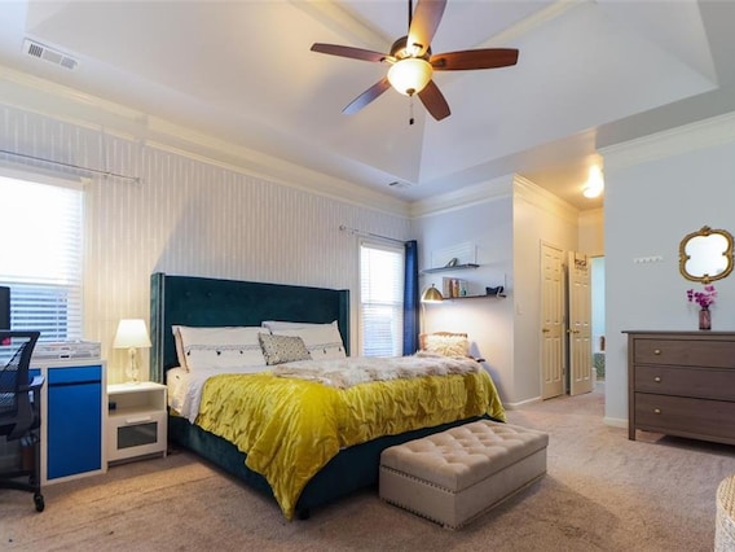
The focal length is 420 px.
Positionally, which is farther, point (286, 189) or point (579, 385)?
point (579, 385)

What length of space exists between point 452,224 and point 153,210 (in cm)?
380

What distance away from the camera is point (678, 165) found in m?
4.10

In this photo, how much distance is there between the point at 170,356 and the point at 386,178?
319cm

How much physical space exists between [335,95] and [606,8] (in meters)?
2.19

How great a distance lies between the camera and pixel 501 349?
5.29m

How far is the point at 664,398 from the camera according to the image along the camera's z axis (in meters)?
3.69

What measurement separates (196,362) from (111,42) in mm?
2475

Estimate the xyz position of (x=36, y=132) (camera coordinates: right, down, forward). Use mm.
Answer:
(-2611, -1130, 3286)

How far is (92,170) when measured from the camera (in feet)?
11.6

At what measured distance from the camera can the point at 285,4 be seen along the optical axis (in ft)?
10.1

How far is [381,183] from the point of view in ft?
18.1

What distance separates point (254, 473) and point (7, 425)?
4.47 ft

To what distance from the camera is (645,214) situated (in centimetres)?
429

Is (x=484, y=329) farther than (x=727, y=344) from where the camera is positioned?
Yes

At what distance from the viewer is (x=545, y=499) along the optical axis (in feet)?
8.45

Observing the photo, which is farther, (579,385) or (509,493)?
(579,385)

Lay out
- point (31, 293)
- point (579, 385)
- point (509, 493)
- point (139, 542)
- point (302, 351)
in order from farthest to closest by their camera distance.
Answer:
point (579, 385), point (302, 351), point (31, 293), point (509, 493), point (139, 542)

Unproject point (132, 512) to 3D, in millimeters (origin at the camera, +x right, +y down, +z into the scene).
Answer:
(-1338, 1342, 2380)

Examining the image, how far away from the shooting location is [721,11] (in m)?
2.62

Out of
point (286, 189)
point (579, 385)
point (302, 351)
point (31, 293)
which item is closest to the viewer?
point (31, 293)

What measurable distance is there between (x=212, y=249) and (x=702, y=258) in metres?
4.67

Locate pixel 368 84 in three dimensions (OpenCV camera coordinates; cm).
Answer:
(0, -176, 389)
